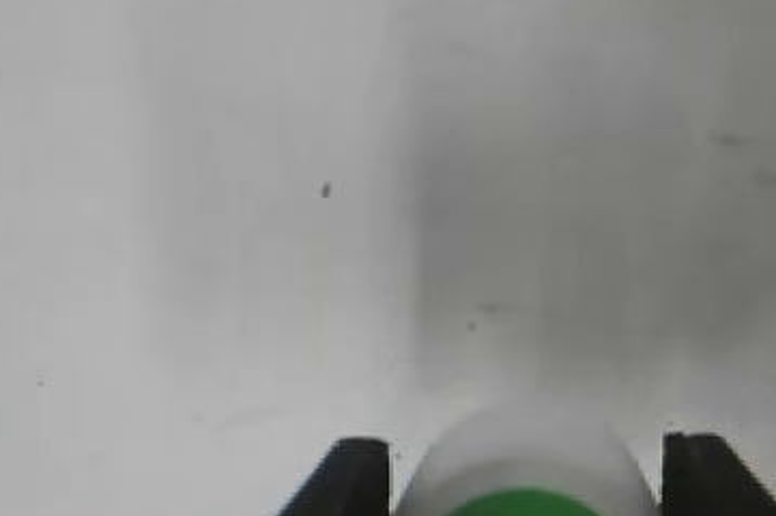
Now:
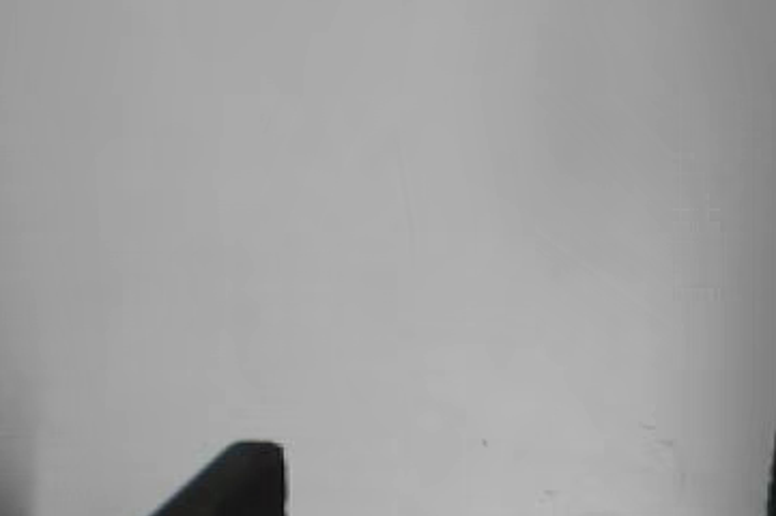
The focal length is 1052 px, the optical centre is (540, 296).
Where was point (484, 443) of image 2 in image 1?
[308, 190]
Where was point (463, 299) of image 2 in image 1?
out of view
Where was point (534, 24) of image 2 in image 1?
out of view
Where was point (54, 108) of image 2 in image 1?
out of view
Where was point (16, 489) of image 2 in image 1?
out of view
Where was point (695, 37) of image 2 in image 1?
out of view
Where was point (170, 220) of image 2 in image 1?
out of view
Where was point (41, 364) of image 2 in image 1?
out of view
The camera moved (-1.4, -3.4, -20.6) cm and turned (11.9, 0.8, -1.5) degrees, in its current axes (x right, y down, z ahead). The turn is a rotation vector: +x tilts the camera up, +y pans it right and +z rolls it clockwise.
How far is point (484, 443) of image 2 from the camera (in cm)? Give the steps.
Same point in image 1: (308, 190)
Lens distortion: small
Corrected for the turn = (308, 190) rotated by (-11.9, -0.8, 1.5) degrees = (292, 403)
Parallax in x = 292 - 484 = -192 px
Pixels from centre = 292 - 540 = -248 px
Depth = (focal length * move right - pixels from centre * move ahead) / parallax = (1052 * (-1.4) - (-248) * (-20.6)) / (-192) = (-1472.8 - 5108.8) / (-192) = -6581.6 / (-192) = 34.3 cm
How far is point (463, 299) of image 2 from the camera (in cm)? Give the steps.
Same point in image 1: out of view, so can't triangulate
Depth by eye ≈ 33.9 cm
